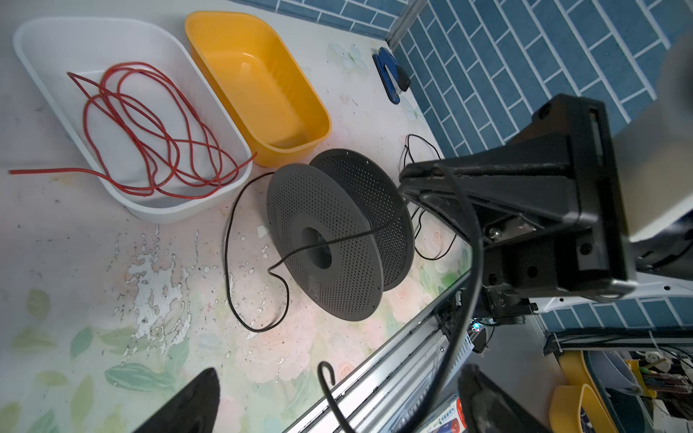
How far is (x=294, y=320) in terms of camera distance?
1.206ft

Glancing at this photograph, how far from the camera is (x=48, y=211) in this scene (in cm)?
26.9

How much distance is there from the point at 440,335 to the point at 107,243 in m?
0.568

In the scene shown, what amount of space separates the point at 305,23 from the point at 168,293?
2.143 ft

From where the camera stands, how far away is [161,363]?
0.277 metres

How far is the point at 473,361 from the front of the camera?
536mm

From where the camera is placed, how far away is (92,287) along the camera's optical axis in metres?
0.268

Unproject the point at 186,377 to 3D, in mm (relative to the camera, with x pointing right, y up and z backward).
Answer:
(-176, -154, -285)

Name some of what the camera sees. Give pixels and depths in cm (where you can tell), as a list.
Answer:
- grey spool [300, 209]: 29.3 cm
- cables [226, 243]

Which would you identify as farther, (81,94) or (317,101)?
(317,101)

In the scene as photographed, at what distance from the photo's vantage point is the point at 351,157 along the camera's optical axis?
28.9 centimetres

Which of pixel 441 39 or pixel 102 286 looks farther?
pixel 441 39

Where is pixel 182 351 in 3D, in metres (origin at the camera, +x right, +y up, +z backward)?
(-0.185, -0.127, -0.290)

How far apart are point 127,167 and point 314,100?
12.09 inches

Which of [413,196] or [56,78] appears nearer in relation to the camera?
[413,196]

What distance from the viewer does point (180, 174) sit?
34.5 centimetres

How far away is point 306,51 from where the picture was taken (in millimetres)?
575

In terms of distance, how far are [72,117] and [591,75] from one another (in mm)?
929
